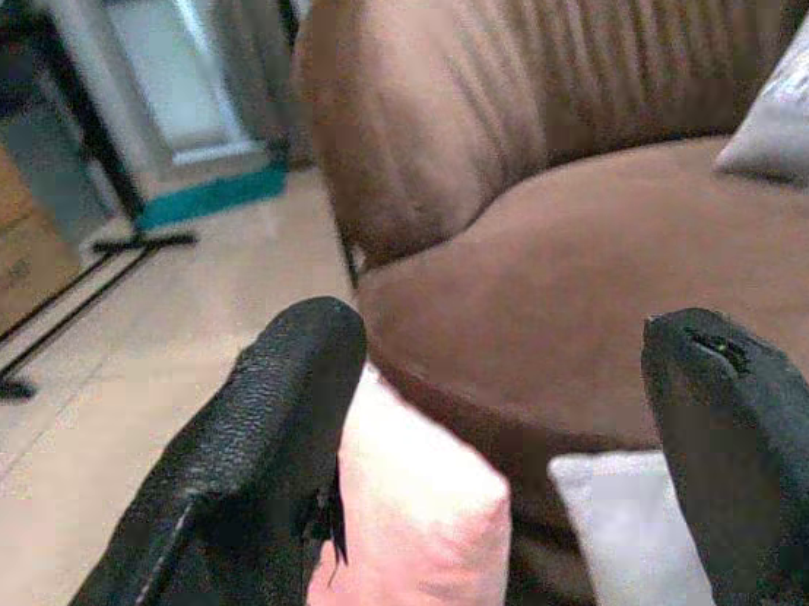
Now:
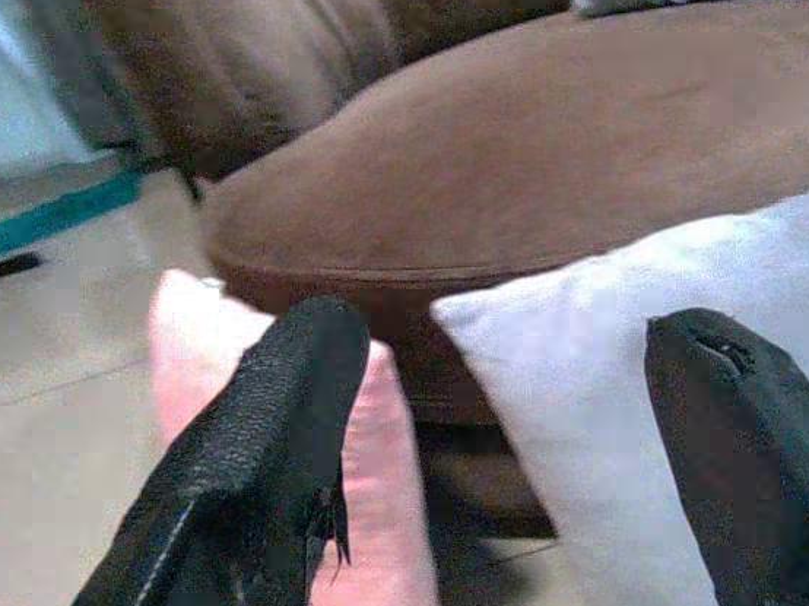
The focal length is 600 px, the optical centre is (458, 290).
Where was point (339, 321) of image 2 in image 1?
on the gripper
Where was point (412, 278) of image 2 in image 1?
[532, 422]
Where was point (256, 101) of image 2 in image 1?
[423, 212]
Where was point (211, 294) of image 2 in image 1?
[368, 382]
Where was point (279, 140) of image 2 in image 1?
[434, 241]
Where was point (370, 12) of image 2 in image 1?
[528, 123]
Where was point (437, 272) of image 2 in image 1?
[554, 424]
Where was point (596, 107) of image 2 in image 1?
[715, 305]
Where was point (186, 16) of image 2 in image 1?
[384, 142]
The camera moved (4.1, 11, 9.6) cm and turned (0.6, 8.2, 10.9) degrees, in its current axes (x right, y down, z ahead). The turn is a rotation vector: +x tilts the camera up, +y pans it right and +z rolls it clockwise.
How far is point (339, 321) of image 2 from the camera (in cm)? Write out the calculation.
In image 1: it moves with the camera, so can't triangulate
Depth ≈ 8.6 cm
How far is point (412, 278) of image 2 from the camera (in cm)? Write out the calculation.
In image 1: (532, 422)
Lens distortion: small
Corrected for the turn = (532, 422) rotated by (-0.6, -8.2, -10.9) degrees = (470, 419)
Disparity in y = 419 − 278 = 141 px
Pixels from centre = 419 − 290 = 129 px
Depth = (focal length × move down − pixels from centre × move ahead) / disparity = (600 × 11 − 129 × 9.6) / 141 = (6600 − 1238.4) / 141 = 5361.6 / 141 = 38.0 cm
